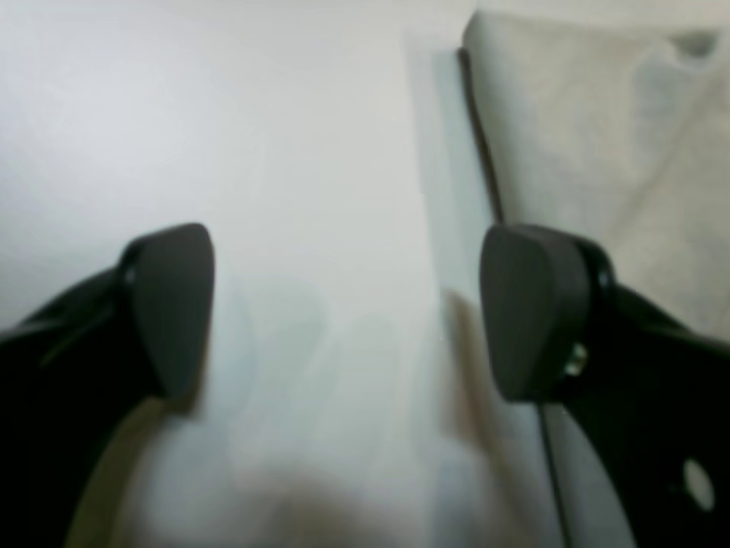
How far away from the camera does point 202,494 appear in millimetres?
107

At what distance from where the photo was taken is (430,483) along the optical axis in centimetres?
13.1

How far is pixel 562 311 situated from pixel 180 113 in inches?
4.31

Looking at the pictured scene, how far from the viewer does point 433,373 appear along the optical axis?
0.443 ft

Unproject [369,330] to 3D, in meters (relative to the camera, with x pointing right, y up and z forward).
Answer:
(0.001, -0.017, 0.128)

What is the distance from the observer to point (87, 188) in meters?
0.106

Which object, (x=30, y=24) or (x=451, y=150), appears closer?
(x=30, y=24)

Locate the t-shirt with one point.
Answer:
(618,151)

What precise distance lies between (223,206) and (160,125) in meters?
0.028

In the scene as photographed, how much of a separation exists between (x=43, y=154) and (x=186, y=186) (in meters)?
0.035

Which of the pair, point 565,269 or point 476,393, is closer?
point 565,269

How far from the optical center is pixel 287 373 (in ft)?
0.387

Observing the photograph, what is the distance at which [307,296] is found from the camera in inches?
4.81

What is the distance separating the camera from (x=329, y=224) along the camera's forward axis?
0.127 meters

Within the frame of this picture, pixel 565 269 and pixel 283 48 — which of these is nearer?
pixel 565 269

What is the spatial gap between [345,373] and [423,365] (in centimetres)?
2.6

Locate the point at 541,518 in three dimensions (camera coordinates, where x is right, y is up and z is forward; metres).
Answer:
(0.061, -0.084, 0.143)

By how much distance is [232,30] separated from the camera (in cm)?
12.3
